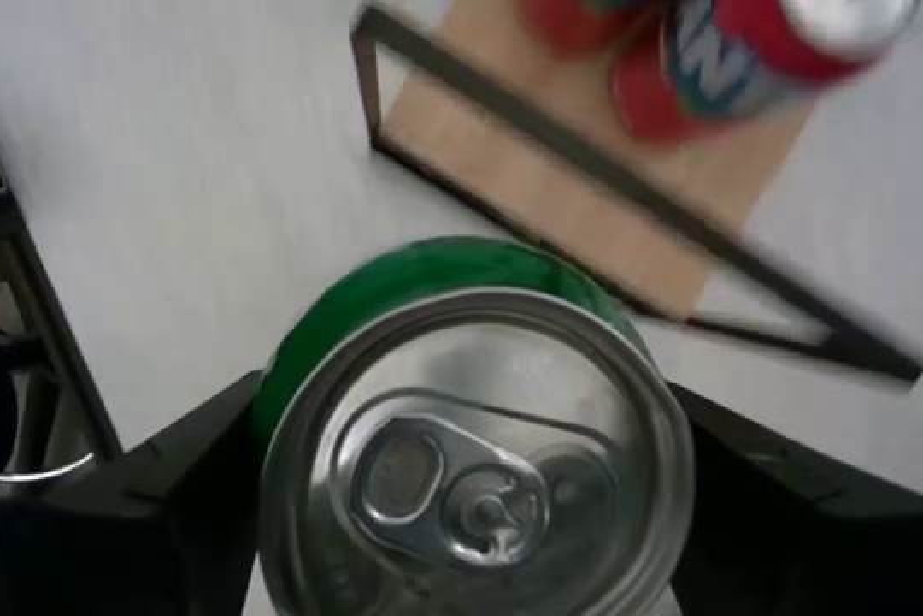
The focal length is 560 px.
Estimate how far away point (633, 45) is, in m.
0.27
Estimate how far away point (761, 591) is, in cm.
7.6
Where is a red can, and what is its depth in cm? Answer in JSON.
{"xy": [735, 57], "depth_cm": 20.3}
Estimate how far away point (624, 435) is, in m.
0.07
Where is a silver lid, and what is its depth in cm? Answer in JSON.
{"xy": [477, 473], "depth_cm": 7.4}
